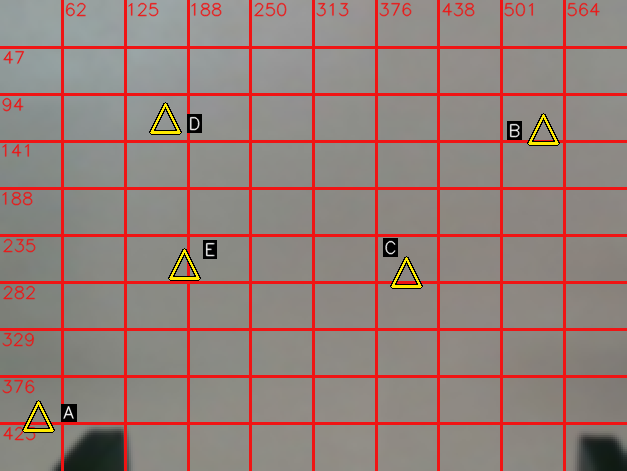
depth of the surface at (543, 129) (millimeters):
530
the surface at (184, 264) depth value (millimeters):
591
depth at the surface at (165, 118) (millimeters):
574
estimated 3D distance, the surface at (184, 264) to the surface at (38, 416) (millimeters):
169
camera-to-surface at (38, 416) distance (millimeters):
631
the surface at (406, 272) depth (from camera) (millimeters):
564
